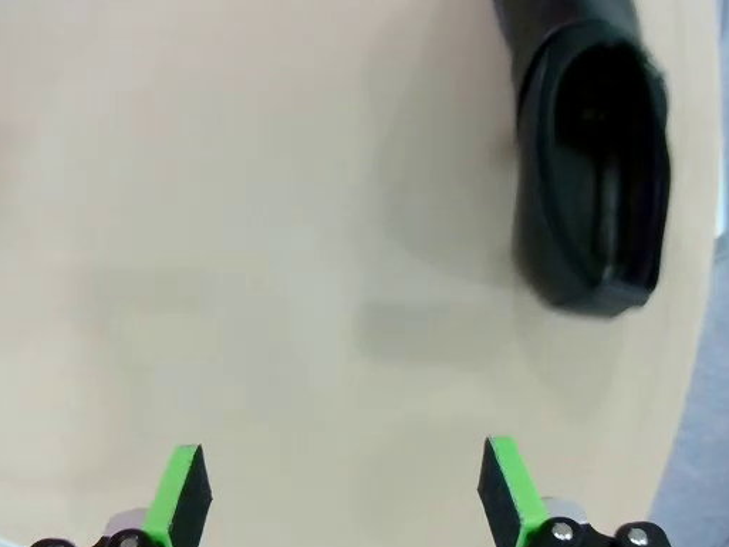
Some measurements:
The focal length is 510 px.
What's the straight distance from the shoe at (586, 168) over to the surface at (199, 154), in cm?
About 22.2 cm.
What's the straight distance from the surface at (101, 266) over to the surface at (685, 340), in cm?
About 39.4 cm.
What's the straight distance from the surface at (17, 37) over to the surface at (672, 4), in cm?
About 46.7 cm.
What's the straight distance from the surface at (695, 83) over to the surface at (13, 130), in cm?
About 47.7 cm.
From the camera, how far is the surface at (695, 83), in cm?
About 27.1 cm.
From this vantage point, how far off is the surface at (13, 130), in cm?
About 31.4 cm.
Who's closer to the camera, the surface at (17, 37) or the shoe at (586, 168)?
The shoe at (586, 168).
